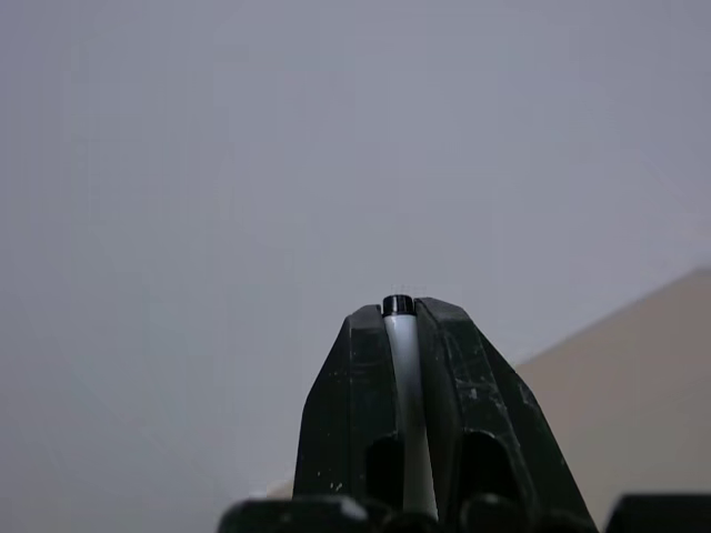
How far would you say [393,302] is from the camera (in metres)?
0.094

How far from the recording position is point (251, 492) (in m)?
0.687

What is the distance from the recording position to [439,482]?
0.233ft

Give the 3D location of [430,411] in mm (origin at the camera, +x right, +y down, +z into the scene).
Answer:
(13, 25, 77)

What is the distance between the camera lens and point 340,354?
7.2 cm

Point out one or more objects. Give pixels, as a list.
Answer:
- white-barrelled marker [402, 366]

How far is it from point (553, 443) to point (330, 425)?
31mm

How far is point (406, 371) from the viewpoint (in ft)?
0.280

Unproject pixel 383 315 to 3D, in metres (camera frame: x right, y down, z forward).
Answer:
(0.006, 0.010, 0.091)

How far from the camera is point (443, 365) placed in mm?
70

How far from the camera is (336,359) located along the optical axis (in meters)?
0.072

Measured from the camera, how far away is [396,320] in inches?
3.52
